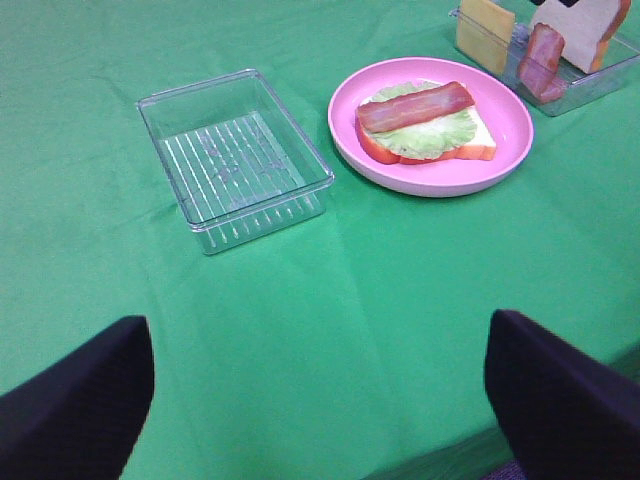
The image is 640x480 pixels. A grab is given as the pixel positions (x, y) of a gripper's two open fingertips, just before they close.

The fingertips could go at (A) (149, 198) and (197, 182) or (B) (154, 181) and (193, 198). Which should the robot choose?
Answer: A

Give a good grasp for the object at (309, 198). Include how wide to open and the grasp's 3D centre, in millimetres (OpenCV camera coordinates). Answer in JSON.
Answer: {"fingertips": [[271, 153], [316, 138]], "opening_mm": 51, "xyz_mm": [-24, -74, 503]}

